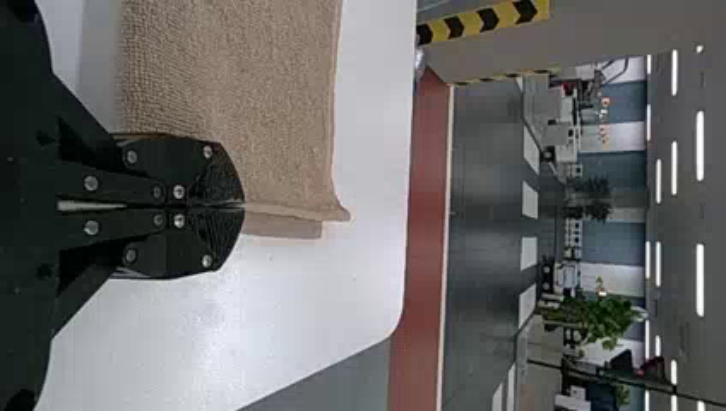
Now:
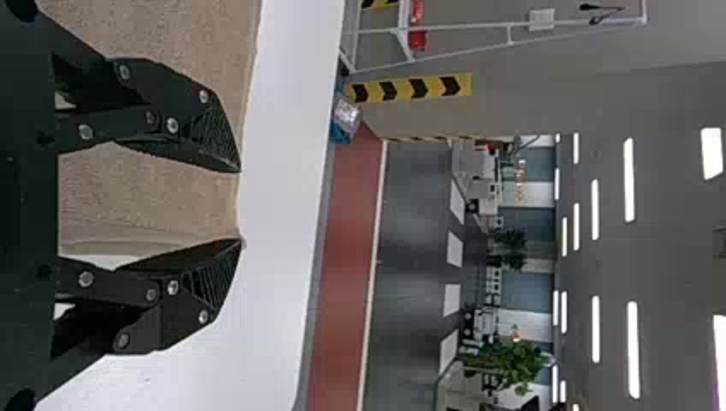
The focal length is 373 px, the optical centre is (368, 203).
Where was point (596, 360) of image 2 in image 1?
[701, 313]
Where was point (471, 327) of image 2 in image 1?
[551, 281]
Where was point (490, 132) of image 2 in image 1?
[573, 61]
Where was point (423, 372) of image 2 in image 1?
[501, 326]
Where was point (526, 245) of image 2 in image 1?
[611, 194]
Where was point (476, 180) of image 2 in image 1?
[552, 125]
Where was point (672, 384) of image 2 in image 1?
out of view
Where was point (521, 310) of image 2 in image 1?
[606, 263]
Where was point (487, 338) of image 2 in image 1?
[568, 292]
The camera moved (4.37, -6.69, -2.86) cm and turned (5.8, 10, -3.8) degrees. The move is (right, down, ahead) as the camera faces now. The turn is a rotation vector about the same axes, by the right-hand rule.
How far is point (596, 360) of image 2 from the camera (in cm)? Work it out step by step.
In image 1: (701, 313)
Lens distortion: small
Without the rotation = (701, 313) rotated by (-5.8, -10, 3.8) degrees = (600, 357)
Disparity in x = 600 - 596 = 4 px, too small to triangulate
Estimated depth ≈ 702.2 cm
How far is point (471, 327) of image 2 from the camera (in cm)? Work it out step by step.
In image 1: (551, 281)
Lens distortion: small
Without the rotation = (551, 281) rotated by (-5.8, -10, 3.8) degrees = (473, 324)
Disparity in y = 324 - 327 = -3 px, too small to triangulate
Estimated depth ≈ 891.7 cm
